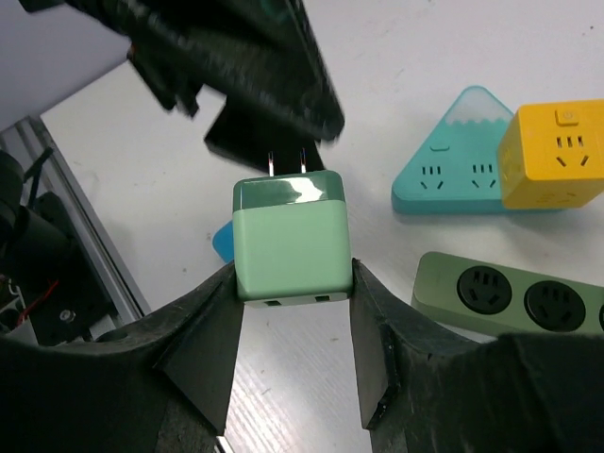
Next, the distance between the point at column 337, row 260 and the yellow cube socket block seen at column 552, row 156. Report lengths in millimeters. Digits only.
203

How far does the camera sit from the pale green square plastic plug seen at column 293, row 241, in millimeters? Digits only.
128

Does the teal triangular socket block seen at column 451, row 175 appear closer to the camera than the point at column 136, row 268 in this picture?
yes

What's the distance to the yellow cube socket block seen at column 552, row 156 from the camera position, in millimeters? Digits only.
246

